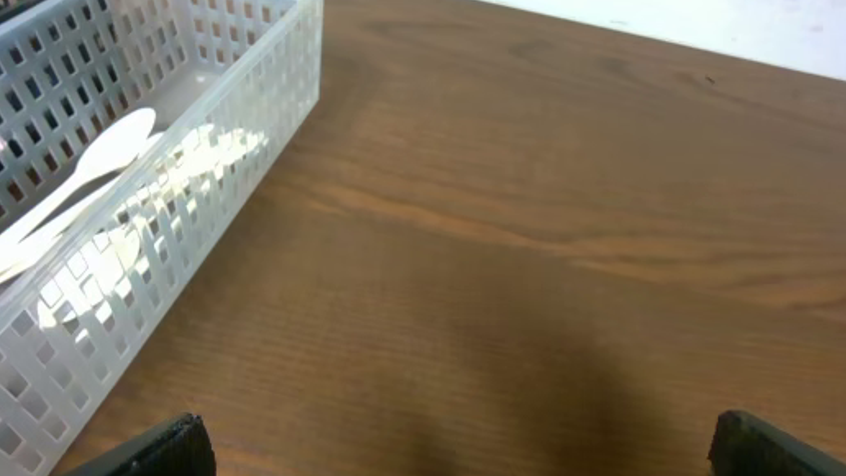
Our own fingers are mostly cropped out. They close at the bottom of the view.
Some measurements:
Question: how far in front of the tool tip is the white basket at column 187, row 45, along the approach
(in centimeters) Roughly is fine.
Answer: 35 centimeters.

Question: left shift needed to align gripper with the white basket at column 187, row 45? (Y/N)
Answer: Y.

